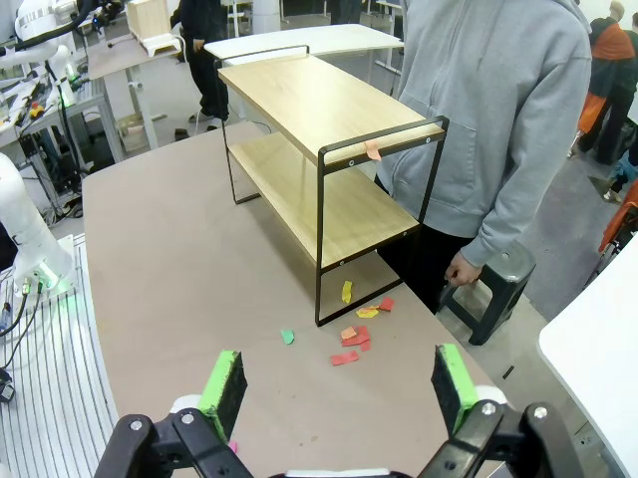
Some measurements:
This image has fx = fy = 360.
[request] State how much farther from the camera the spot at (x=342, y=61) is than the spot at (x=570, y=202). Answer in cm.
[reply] Approx. 85 cm
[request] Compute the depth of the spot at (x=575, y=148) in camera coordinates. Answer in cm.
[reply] Approx. 294 cm
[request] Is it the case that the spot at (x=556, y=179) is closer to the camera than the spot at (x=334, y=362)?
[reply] No
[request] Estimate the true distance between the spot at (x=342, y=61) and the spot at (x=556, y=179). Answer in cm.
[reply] Approx. 226 cm
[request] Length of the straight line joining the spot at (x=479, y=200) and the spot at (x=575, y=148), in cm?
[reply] Approx. 333 cm
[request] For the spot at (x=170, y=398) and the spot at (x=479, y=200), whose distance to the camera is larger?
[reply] The spot at (x=479, y=200)
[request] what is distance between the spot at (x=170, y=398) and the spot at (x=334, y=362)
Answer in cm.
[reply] Approx. 29 cm
